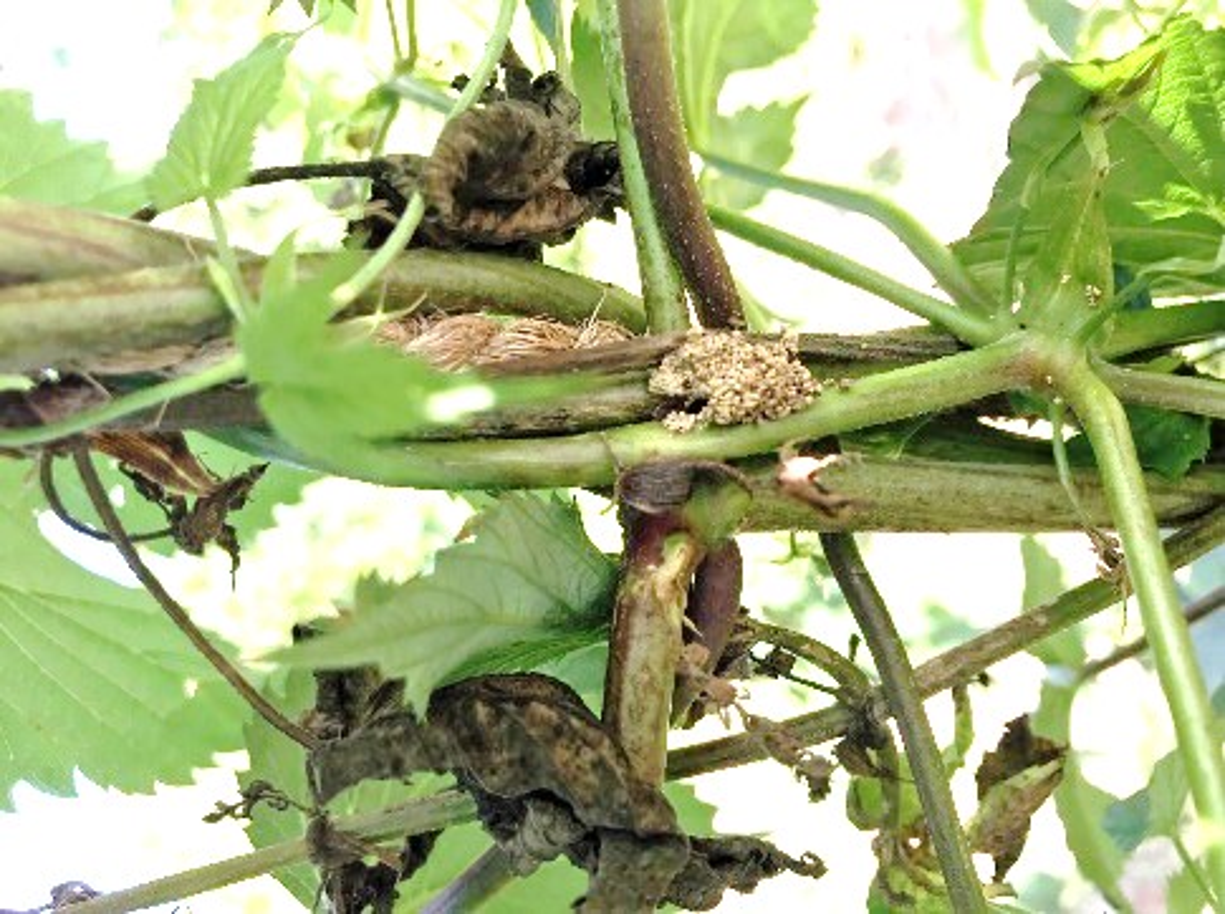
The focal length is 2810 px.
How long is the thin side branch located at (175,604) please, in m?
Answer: 0.052 metres
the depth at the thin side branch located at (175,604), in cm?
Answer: 39.5 centimetres
